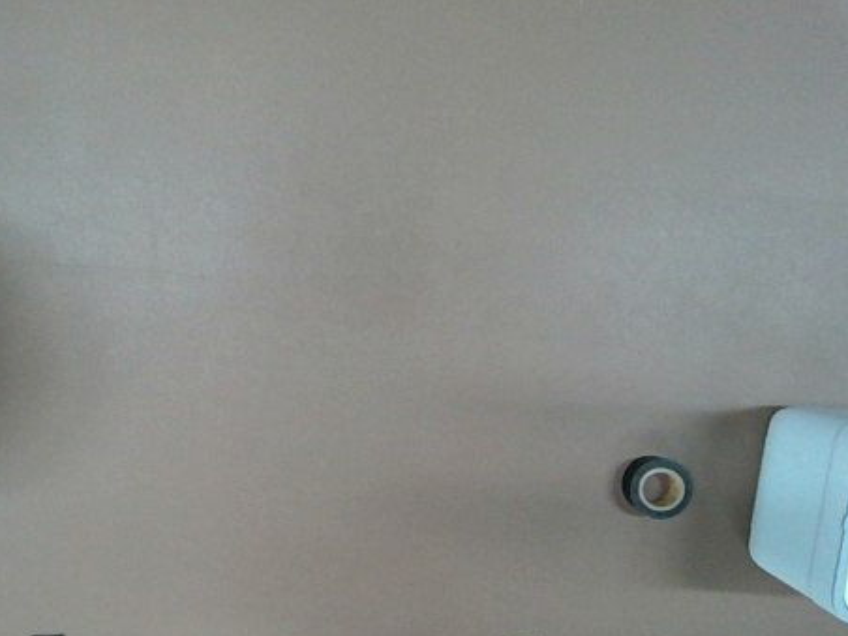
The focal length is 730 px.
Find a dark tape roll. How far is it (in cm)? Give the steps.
Location: (674, 496)
Opposite edges: (625, 471), (687, 502)
Size in pixels = √((687 − 625)² + (502 − 471)²) = 69 px
Physical size ≈ 5.5 cm
Depth = focal length × physical size / size in pixels = 730 × 5.5 / 69 = 58.2 cm
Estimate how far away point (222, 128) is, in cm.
58.5
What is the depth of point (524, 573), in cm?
63.7
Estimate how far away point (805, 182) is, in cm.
59.3
